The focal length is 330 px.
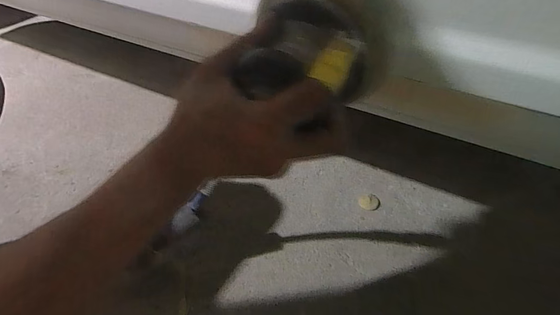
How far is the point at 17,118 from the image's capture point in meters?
0.78

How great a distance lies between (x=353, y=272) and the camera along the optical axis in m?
0.49

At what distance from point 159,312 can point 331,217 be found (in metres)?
0.30

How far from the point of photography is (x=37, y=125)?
75.6cm

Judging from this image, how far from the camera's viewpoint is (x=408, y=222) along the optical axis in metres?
0.55

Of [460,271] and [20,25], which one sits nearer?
[460,271]

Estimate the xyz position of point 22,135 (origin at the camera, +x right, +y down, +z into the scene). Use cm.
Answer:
(-58.1, -5.0, 73.8)

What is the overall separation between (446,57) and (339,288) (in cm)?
36.1

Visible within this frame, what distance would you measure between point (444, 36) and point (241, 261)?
41.2cm

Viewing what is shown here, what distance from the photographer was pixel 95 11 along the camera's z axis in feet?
1.35

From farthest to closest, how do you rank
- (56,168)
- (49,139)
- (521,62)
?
(49,139)
(56,168)
(521,62)

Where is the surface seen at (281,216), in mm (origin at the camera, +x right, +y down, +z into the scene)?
(2, 102, 566)

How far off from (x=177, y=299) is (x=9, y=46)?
104.4 cm

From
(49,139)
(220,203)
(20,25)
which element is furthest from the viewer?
(20,25)

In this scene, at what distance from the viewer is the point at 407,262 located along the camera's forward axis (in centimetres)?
50.2

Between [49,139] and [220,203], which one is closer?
[220,203]

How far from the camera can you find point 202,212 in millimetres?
565

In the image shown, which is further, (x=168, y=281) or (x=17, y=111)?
(x=17, y=111)

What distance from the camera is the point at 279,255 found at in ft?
1.69

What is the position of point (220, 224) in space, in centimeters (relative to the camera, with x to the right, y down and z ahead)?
(-10.1, 11.4, 55.2)

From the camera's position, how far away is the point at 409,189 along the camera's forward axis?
0.60 meters

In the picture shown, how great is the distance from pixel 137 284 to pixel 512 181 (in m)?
0.60

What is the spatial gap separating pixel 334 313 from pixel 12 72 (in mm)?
1052
